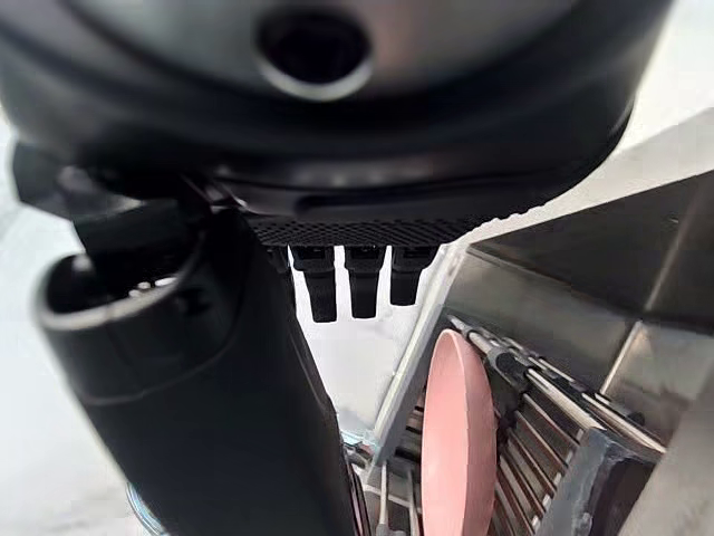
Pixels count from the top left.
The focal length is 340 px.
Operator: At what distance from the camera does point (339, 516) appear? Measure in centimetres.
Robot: The camera is separated from point (339, 516) by 7.5 cm.
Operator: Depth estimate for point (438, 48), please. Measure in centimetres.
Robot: The depth at point (438, 48) is 4.3 cm.
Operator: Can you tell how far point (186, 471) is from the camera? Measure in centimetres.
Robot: The range from the camera to point (186, 471) is 5.5 cm.
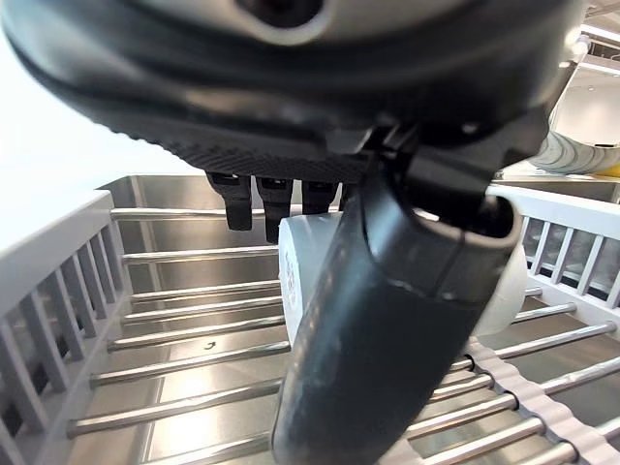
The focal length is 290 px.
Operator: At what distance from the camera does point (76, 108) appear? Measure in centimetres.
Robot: The camera is separated from point (76, 108) by 5.1 cm.
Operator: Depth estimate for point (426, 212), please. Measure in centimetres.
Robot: The depth at point (426, 212) is 6.1 cm.
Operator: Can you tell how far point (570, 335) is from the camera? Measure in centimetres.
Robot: The range from the camera to point (570, 335) is 16.1 cm.
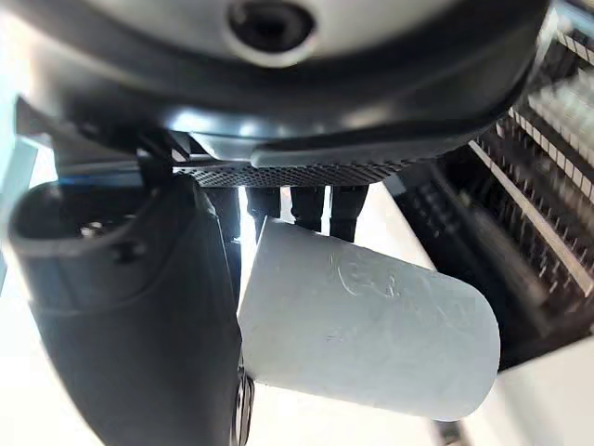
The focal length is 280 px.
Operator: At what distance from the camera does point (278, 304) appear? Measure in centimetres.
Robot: The camera is separated from point (278, 304) by 10.4 cm.
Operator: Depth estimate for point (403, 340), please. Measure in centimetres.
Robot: The depth at point (403, 340) is 11.0 cm.
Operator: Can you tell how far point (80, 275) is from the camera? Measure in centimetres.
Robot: The range from the camera to point (80, 275) is 4.3 cm.
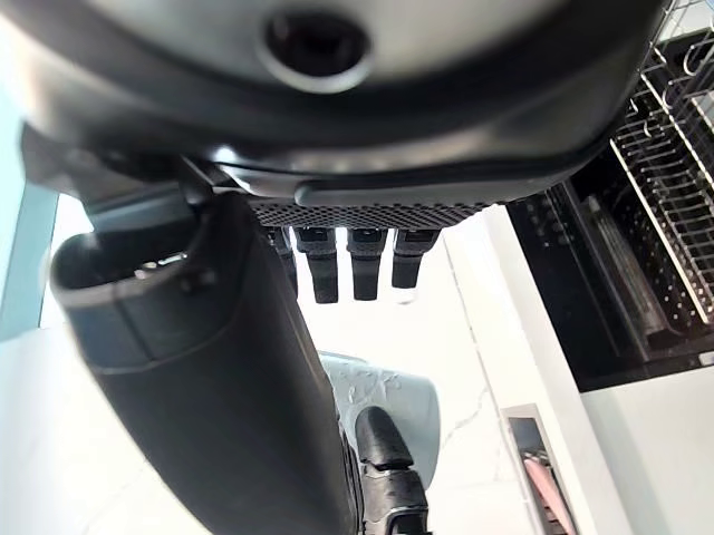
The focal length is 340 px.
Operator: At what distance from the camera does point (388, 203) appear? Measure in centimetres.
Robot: The camera is separated from point (388, 203) by 7.0 cm.
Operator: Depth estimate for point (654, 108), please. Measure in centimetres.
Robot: The depth at point (654, 108) is 54.2 cm.
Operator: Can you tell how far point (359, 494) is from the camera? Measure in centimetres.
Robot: The range from the camera to point (359, 494) is 12.4 cm.
